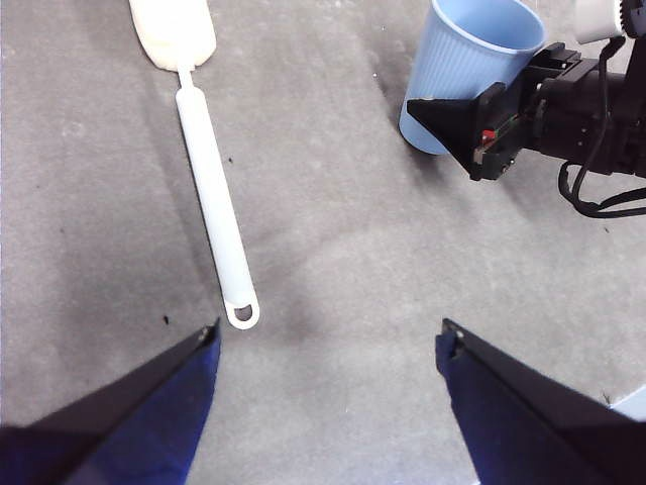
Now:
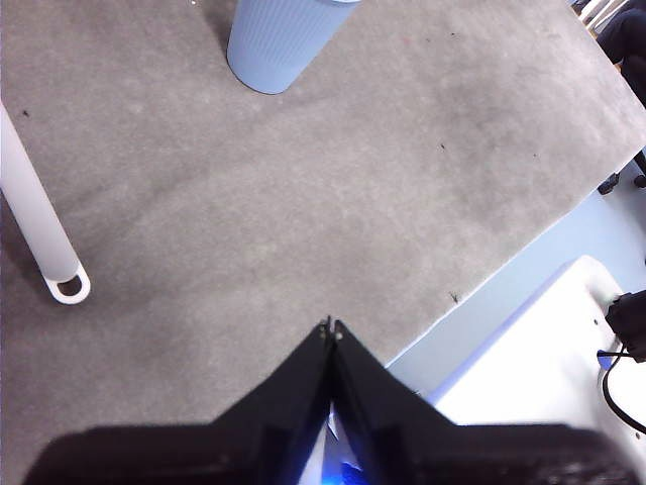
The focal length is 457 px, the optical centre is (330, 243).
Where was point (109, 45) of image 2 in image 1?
[301, 109]
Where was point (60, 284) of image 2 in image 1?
[235, 309]
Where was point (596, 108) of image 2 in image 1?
out of view
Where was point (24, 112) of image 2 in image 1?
[229, 159]
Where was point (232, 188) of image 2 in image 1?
[387, 245]
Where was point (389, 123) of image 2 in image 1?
[548, 200]
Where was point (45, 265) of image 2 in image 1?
[227, 289]
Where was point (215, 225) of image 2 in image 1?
[368, 278]
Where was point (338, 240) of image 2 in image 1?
[483, 312]
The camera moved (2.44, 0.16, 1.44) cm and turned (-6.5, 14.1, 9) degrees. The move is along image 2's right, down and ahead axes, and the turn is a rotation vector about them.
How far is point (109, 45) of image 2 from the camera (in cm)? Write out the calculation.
In image 1: (301, 109)
Lens distortion: small
Without the rotation = (301, 109) rotated by (6.5, -14.1, -9) degrees = (153, 58)
Shift in x = 153 - 109 = 44 px
Pixels from centre = 153 - 330 = -177 px
Depth = (focal length · move right - pixels from centre · move ahead) / shift = (457 · 2.44 - (-177) · 1.44) / 44 = (1115.08 - (-254.88)) / 44 = 1369.96 / 44 = 31.1 cm
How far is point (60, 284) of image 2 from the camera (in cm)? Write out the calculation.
In image 1: (235, 309)
Lens distortion: small
Without the rotation = (235, 309) rotated by (6.5, -14.1, -9) degrees = (120, 284)
Shift in x = 120 - 60 = 60 px
Pixels from centre = 120 - 330 = -210 px
Depth = (focal length · move right - pixels from centre · move ahead) / shift = (457 · 2.44 - (-210) · 1.44) / 60 = (1115.08 - (-302.4)) / 60 = 1417.48 / 60 = 23.6 cm
